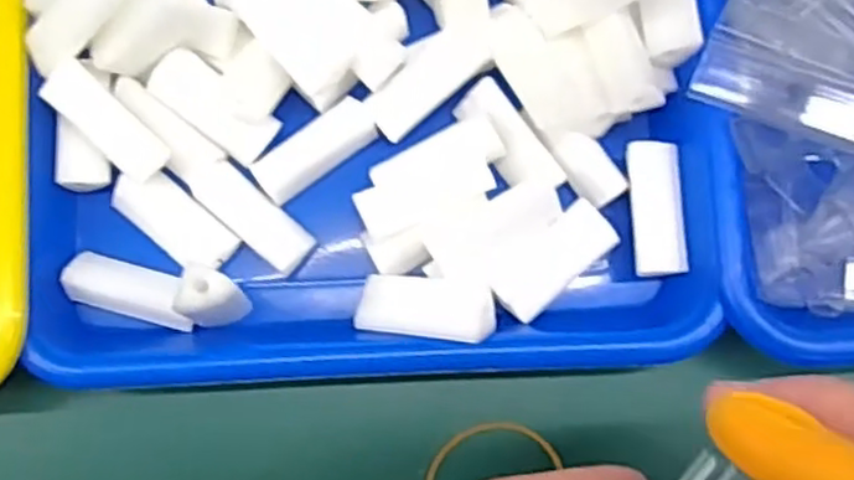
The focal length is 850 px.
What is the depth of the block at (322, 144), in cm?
30.4
